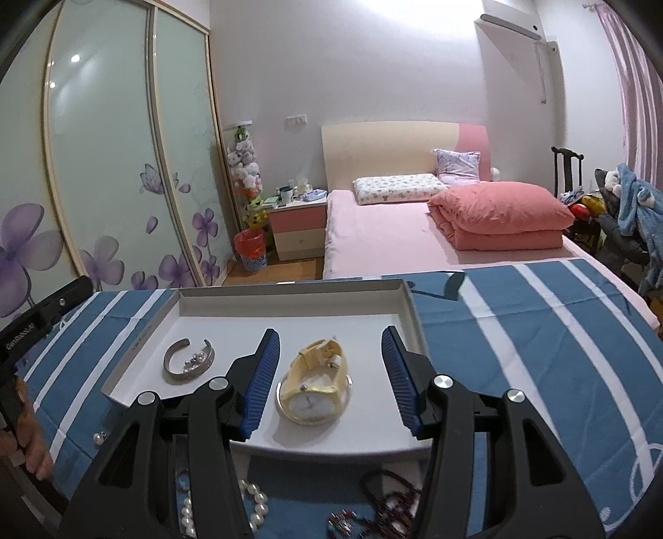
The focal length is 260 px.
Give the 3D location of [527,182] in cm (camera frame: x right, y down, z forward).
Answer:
(201.8, -89.0, 194.7)

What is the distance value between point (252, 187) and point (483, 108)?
219.4 cm

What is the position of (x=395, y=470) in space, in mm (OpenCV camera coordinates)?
(48, 148, 140)

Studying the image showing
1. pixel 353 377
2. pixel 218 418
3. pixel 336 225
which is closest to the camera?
pixel 218 418

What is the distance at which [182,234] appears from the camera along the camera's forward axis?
142.2 cm

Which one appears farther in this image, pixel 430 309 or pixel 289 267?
pixel 289 267

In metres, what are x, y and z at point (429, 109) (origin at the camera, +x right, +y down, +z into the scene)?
(0.836, -1.360, 1.752)

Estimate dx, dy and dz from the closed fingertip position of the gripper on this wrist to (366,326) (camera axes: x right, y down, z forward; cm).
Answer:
(3.9, 2.9, 15.7)

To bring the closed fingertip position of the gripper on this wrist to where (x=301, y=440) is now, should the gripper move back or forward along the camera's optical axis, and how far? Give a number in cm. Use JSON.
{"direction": "forward", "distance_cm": 4.3}

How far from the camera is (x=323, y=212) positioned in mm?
1875

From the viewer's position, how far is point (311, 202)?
6.107 ft

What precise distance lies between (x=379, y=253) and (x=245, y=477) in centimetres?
103.1

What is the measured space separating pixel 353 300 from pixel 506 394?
0.253 meters

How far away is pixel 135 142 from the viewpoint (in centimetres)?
95.2

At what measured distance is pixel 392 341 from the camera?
10.5cm

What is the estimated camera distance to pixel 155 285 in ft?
3.830

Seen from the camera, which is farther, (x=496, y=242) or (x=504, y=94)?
(x=504, y=94)

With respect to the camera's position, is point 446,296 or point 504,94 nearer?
point 446,296

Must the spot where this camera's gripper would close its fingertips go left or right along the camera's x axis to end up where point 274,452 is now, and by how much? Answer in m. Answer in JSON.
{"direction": "left", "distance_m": 0.040}

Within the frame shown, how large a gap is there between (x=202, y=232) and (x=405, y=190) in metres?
1.460

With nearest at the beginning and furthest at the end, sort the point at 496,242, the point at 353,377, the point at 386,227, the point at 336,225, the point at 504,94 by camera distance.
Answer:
the point at 353,377 < the point at 496,242 < the point at 386,227 < the point at 336,225 < the point at 504,94

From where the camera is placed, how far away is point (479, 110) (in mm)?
1696

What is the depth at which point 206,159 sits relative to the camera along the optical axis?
1719 mm

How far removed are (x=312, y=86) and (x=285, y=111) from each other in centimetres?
31.1

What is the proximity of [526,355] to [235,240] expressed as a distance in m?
2.023

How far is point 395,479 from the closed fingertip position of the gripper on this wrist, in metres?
0.124

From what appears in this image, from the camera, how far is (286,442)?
171mm
